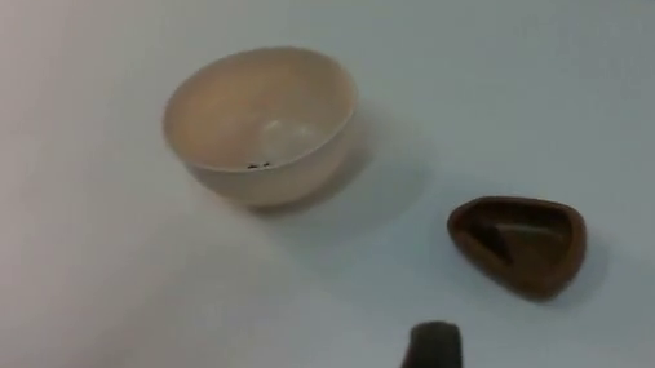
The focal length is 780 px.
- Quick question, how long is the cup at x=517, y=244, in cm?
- 9.4 cm
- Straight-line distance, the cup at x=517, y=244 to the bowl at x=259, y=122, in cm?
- 24.5 cm
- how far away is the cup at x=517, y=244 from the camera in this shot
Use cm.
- 53.8 cm
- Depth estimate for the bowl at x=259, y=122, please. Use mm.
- 650 mm
